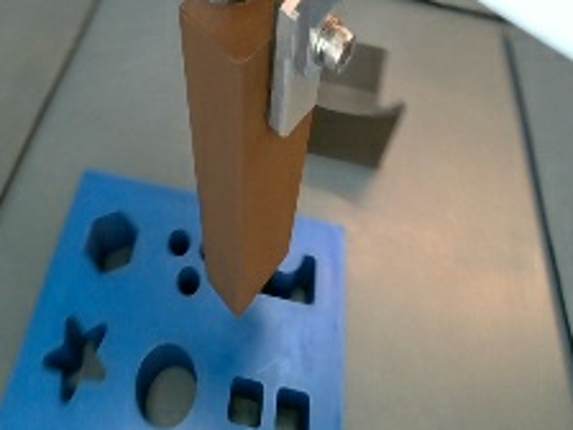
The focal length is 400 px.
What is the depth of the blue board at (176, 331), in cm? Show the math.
Actual size ≈ 23.3 cm
Opposite edges: (29, 331), (344, 331)
Size in the image = 344 - 29 = 315 px
Depth = focal length · actual size / size in the image = 400 · 23.3 / 315 = 29.6 cm
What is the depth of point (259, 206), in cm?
18.2
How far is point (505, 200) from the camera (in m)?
0.42
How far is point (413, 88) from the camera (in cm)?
48.4
